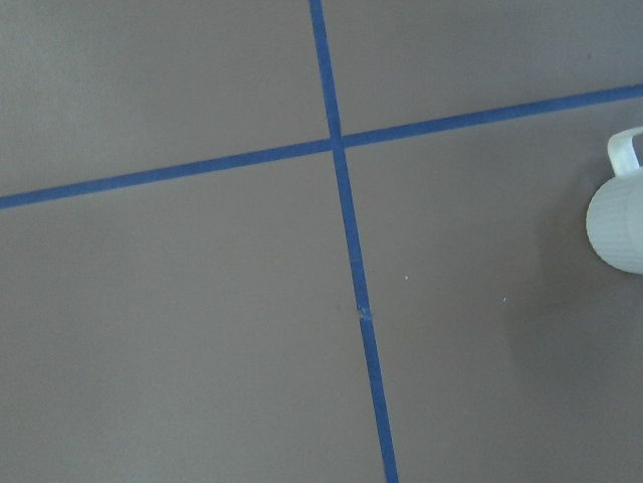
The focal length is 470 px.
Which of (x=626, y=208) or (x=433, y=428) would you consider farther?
(x=433, y=428)

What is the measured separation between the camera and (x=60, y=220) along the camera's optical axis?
382mm

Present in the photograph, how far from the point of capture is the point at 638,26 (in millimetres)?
365

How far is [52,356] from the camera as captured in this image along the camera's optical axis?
15.01 inches

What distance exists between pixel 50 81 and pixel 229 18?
156 mm

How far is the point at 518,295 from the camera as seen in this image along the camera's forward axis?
0.37m

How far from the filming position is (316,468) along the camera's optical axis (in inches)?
14.68

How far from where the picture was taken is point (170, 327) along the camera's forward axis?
14.88 inches

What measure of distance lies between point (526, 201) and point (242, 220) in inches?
8.90

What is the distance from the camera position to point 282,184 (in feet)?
1.23

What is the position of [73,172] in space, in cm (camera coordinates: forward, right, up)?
(38.1, -20.3, 5.9)

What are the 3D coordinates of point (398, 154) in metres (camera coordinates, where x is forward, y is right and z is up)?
(0.372, 0.061, 0.071)

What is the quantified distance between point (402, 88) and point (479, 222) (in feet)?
0.41

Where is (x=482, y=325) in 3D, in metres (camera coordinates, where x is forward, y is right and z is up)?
(0.369, 0.127, -0.064)

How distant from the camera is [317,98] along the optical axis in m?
0.38

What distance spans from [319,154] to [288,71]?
7.1 centimetres

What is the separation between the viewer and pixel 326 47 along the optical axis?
37.5 cm

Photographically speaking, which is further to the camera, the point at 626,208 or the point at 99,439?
the point at 99,439

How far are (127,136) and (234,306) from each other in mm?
164

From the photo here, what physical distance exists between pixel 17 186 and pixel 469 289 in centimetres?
37.7
